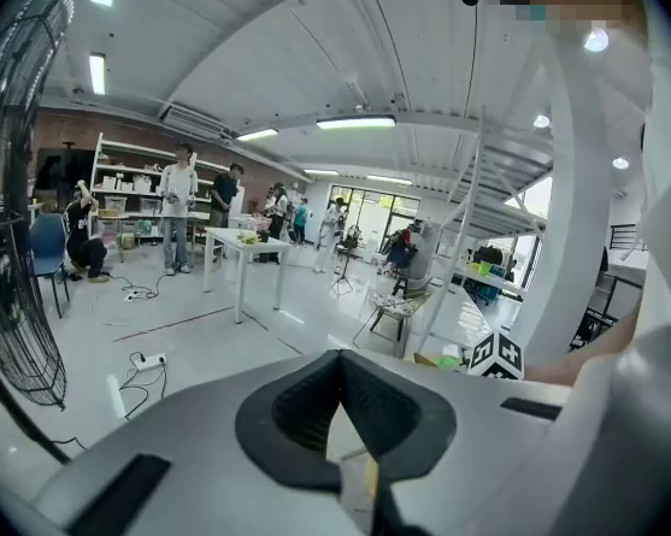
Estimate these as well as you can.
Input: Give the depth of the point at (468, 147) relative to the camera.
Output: 2.403 m
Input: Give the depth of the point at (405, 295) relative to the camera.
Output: 1.905 m
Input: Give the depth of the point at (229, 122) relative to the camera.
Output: 3.028 m
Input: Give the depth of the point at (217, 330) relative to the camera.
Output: 1.435 m
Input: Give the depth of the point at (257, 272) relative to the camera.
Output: 3.025 m
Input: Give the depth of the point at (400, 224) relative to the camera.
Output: 4.719 m
